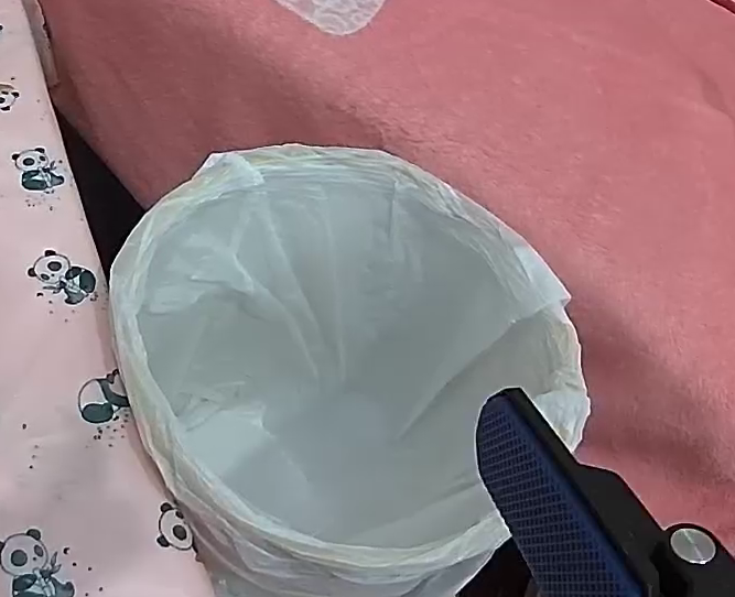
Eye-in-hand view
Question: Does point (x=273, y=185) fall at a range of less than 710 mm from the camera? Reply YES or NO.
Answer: YES.

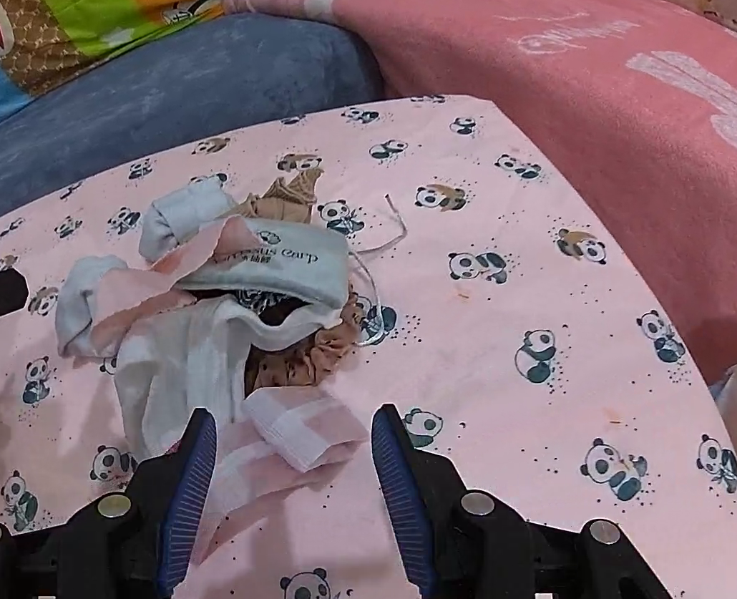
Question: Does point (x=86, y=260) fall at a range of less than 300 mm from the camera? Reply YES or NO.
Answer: YES.

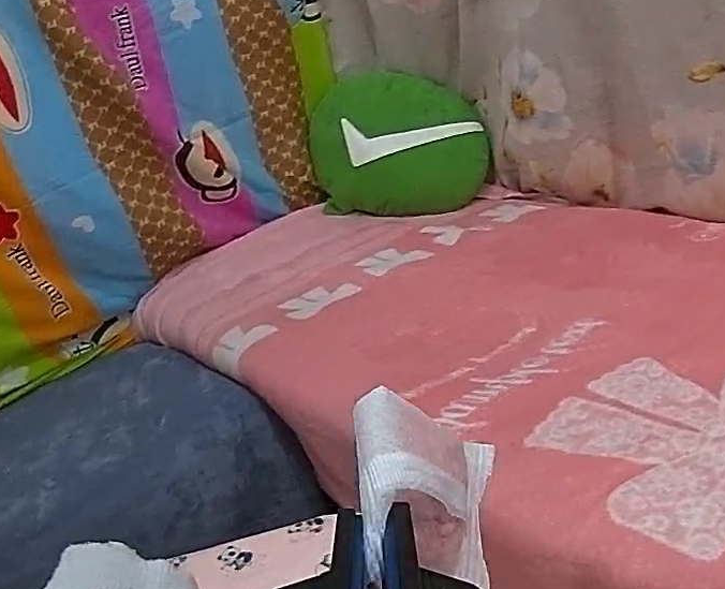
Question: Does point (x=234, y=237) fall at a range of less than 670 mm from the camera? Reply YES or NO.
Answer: NO.

